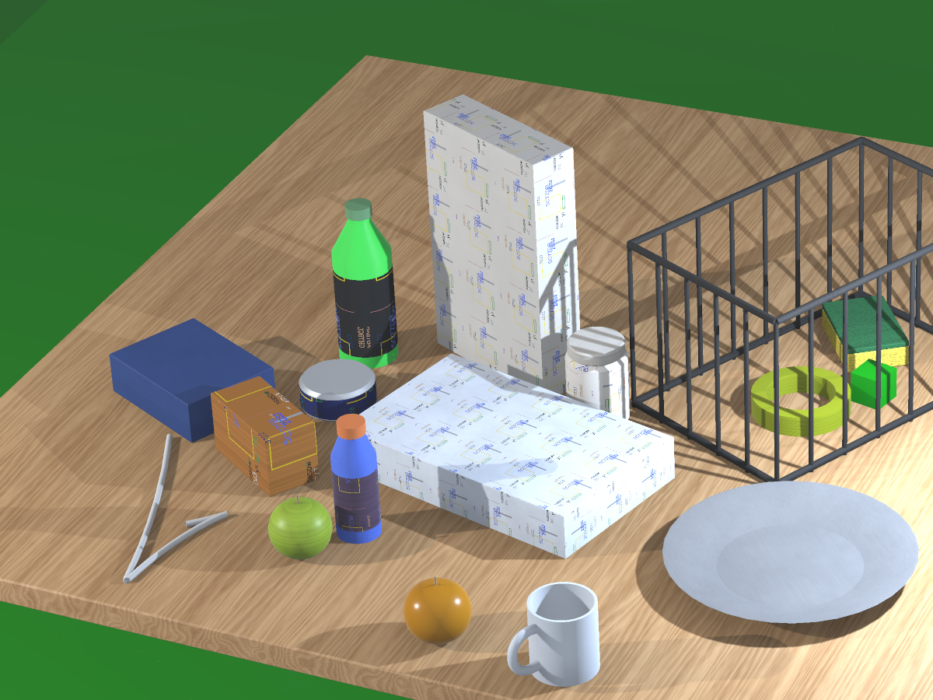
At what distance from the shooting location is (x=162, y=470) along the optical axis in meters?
3.937

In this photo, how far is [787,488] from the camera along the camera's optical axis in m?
3.820

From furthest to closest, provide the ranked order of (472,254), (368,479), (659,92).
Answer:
(659,92) > (472,254) > (368,479)

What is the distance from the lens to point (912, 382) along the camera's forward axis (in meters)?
3.934

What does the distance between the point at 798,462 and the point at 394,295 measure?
0.514 metres

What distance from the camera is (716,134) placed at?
4567 millimetres

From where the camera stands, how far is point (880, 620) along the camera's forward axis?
3.640m

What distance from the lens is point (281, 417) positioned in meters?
3.894

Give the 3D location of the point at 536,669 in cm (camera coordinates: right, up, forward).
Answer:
(6.9, -31.2, 356.5)

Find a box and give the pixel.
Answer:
[515,454]

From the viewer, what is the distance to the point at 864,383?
397.8 cm

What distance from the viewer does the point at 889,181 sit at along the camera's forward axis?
4.076m

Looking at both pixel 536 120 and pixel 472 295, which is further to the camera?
pixel 536 120

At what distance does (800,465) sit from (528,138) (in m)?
0.457

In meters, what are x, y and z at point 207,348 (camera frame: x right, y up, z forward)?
(-0.290, 0.002, 4.073)

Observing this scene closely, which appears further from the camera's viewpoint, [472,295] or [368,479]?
[472,295]

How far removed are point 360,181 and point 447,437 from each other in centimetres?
70.3

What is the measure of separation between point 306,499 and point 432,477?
0.149 metres
